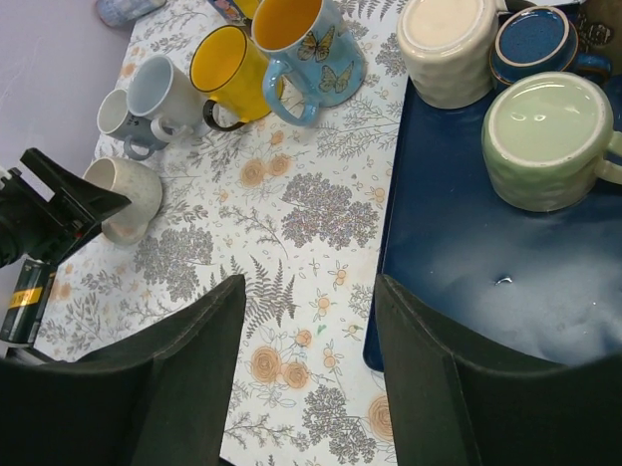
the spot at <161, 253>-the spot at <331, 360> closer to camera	spot at <331, 360>
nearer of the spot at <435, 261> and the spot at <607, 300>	spot at <607, 300>
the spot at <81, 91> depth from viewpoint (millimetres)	721
